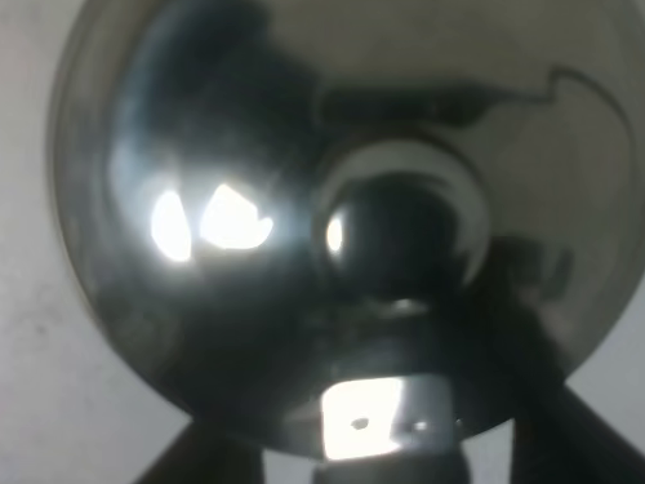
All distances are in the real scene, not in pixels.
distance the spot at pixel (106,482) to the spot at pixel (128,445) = 1 cm
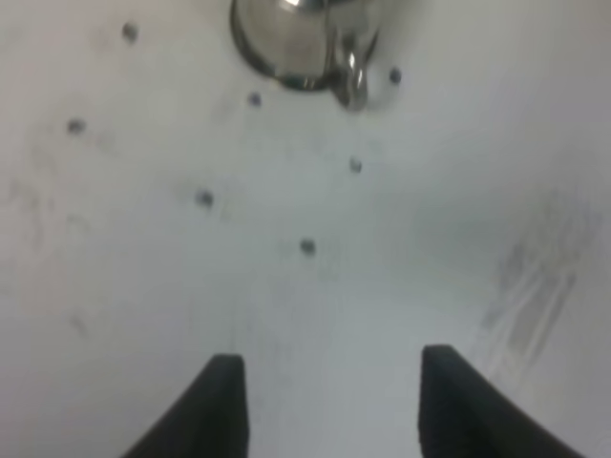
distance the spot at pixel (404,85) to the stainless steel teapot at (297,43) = 8 cm
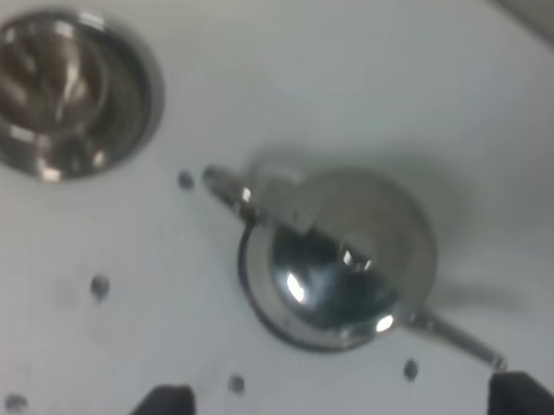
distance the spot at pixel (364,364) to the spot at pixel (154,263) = 12 cm
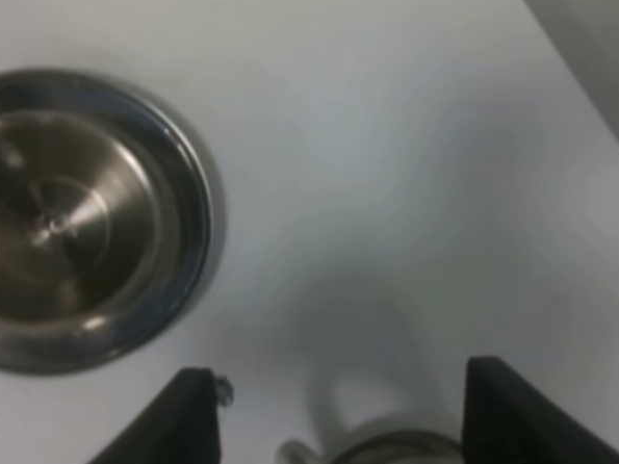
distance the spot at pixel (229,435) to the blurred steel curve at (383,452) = 6 cm
